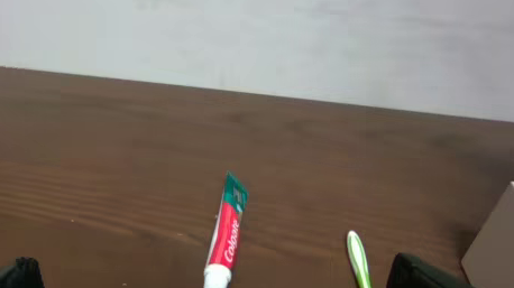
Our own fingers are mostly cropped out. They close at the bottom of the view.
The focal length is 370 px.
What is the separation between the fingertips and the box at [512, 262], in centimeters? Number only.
26.8
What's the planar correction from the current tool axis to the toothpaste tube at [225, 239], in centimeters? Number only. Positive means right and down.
[1.5, 13.2]
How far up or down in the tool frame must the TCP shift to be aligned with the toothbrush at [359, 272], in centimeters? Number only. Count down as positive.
15.4
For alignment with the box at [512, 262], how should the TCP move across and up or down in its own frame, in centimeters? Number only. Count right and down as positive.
[21.2, 11.1]
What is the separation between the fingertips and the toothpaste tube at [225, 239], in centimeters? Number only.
21.4
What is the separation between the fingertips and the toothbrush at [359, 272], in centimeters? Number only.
25.1
